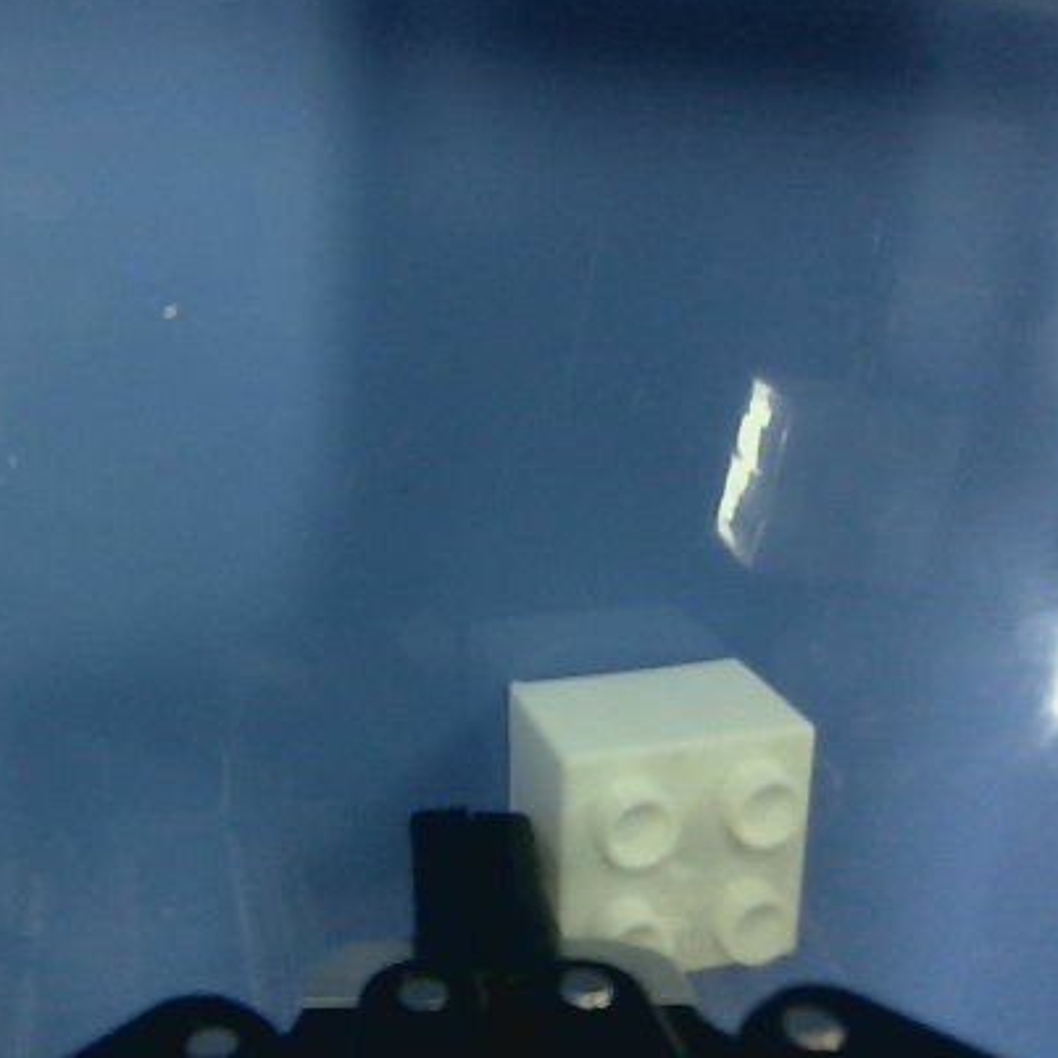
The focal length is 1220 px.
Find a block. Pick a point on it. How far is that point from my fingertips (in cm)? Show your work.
Where the fingertips would meet: at (467, 890), depth: about 16.0 cm
Block: at (661, 782), depth: about 14.0 cm
Forward = object depth - fingertip depth = 14.0 - 16.0 = -2.0 cm
Right of the fingertips: about 2.1 cm
Down from the fingertips: about -2.0 cm
Total distance = sqrt(forward^2 + right^2 + down^2) = sqrt((-2.0)^2 + 2.1^2 + (-2.0)^2) = 3.5 cm
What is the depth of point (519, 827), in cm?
14.9
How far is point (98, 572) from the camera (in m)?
0.142
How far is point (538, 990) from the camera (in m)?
0.114
